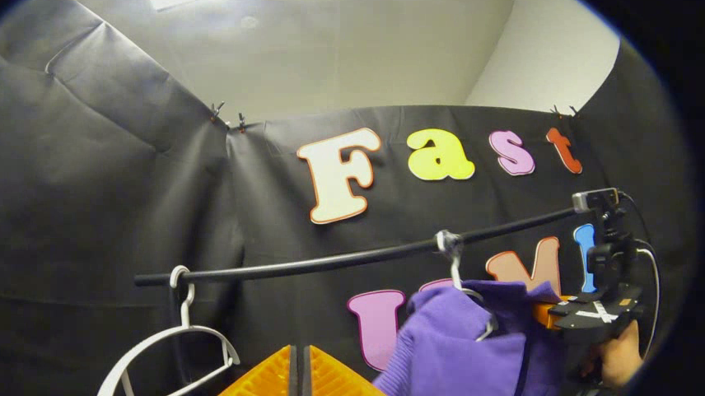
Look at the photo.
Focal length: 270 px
Query: What's the z-distance of the spot at (310, 160) from the camera (cm)? Leave out the unit.
Result: 82.7
Query: Is the rail seen at (349, 257) at less than 50cm from the camera? Reply YES or NO.
Result: YES
Query: Identify whichever of the spot at (508, 258) and the spot at (182, 305) lies farther from the camera.
Result: spot at (508, 258)
Query: How far does the camera sit from the spot at (228, 200) (cm)? Leave out the unit.
Result: 70.1
